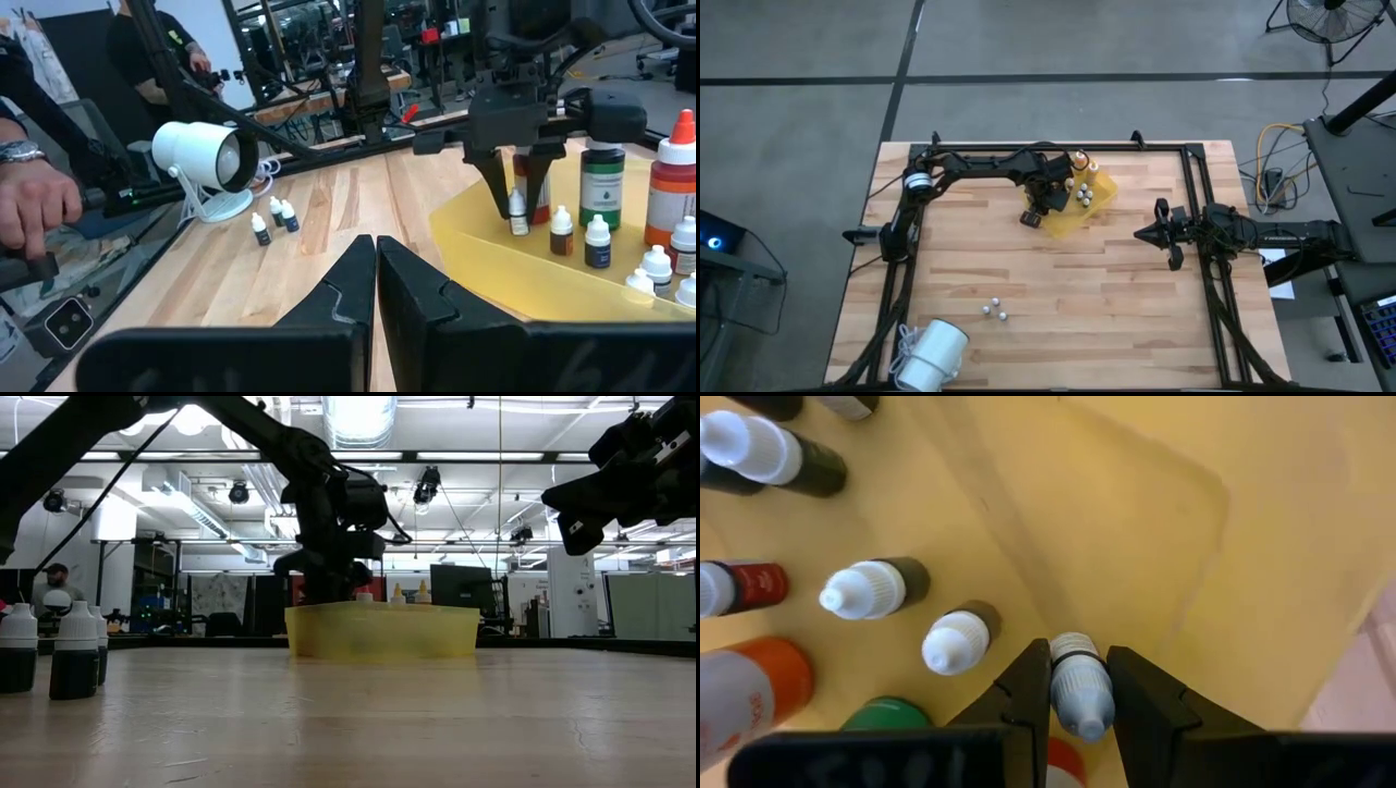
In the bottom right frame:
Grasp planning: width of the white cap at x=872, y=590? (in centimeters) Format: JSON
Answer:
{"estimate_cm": 2.5}
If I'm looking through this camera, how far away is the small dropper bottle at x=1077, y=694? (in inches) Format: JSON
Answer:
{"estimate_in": 3.4}
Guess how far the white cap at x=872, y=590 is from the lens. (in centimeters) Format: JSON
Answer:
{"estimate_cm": 9.7}
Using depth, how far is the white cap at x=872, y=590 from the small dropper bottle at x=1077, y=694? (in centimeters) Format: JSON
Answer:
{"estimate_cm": 6.3}
